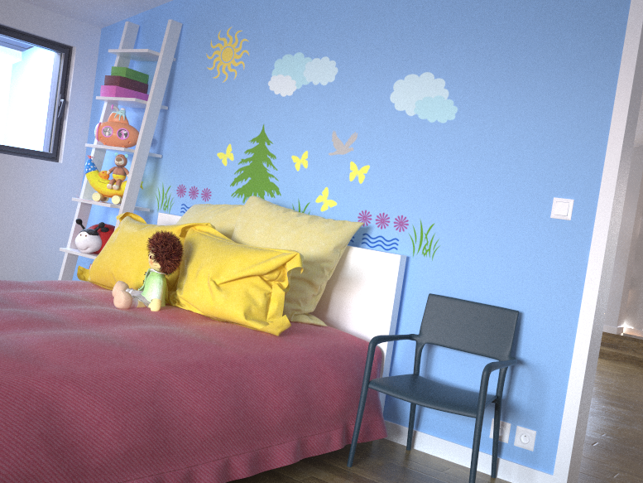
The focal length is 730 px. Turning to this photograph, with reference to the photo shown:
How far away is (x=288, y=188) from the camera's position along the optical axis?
360 centimetres

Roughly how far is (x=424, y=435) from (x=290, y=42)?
198 centimetres

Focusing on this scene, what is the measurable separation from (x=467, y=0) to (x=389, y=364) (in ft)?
5.18

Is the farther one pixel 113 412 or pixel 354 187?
pixel 354 187

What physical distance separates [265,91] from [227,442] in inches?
78.7

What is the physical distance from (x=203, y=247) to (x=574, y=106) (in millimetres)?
1565

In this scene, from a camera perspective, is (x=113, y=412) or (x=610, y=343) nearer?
(x=113, y=412)

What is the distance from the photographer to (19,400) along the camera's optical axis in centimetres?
179

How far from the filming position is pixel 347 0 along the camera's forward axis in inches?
136

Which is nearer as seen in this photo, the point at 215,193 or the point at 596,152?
the point at 596,152

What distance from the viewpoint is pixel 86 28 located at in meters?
4.46

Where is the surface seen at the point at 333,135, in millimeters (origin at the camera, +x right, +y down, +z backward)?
(59, -497, -3450)

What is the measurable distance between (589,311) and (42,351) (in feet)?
6.16

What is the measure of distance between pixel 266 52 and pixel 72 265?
1622 millimetres

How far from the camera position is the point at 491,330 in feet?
9.38

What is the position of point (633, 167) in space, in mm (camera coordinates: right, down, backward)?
(3685, -870, -8525)

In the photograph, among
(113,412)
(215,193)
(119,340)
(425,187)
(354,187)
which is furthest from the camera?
(215,193)

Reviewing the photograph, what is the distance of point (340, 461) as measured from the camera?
281 centimetres

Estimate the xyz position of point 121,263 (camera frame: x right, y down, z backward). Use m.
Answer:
(-0.87, 0.10, -3.21)

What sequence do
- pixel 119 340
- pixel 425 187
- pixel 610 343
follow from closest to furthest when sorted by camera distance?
pixel 119 340
pixel 425 187
pixel 610 343

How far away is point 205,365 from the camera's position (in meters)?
2.31

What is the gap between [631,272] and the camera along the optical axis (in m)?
8.74

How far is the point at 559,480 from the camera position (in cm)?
272
